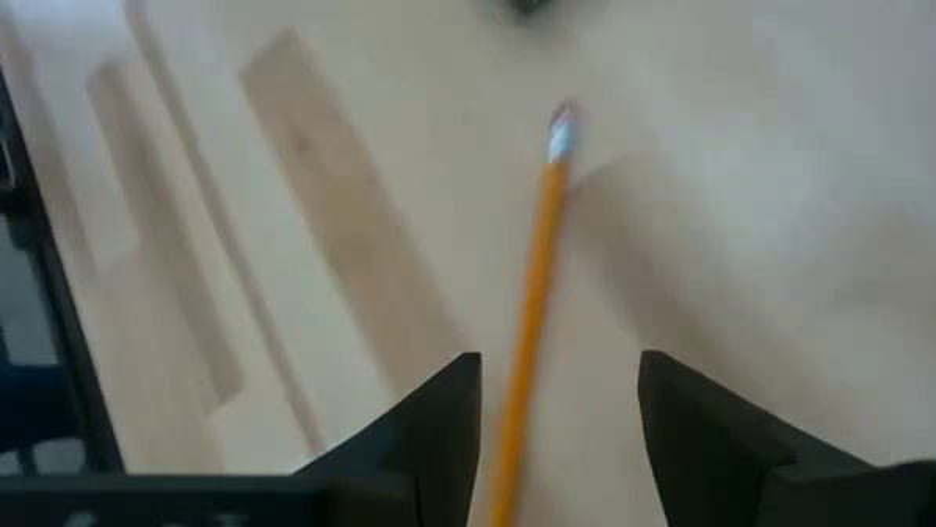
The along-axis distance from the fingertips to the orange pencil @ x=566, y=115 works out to 108 mm.
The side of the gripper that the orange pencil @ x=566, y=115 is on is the right.
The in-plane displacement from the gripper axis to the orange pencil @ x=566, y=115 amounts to 14 mm to the right and 48 mm up.
